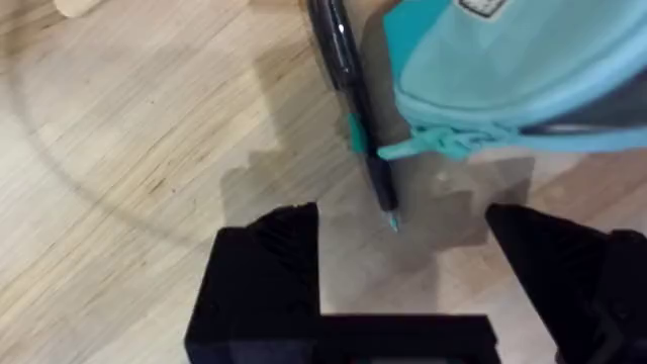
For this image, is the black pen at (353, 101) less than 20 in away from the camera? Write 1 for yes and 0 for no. 1
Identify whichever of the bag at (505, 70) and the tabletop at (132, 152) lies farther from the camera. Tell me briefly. The tabletop, by depth.
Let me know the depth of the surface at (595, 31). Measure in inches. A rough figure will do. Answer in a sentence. It's roughly 4 in from the lens.
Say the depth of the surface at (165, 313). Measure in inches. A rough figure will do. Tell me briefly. About 9 in from the camera.
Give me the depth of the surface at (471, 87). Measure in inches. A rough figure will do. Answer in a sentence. That's 5 in.
